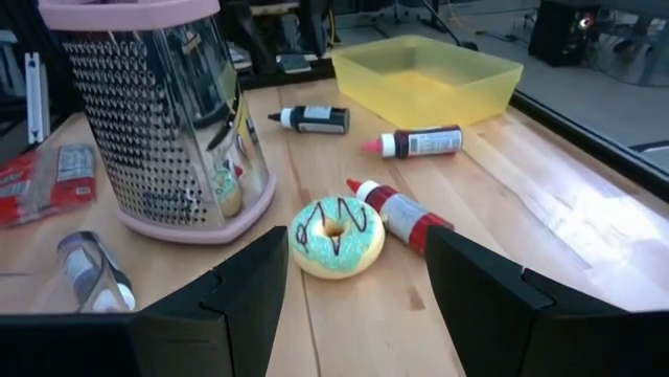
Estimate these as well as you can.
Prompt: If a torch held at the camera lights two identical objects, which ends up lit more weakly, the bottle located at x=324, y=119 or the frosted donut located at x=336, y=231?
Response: the bottle

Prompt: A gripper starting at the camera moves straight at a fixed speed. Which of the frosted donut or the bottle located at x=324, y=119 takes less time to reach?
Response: the frosted donut

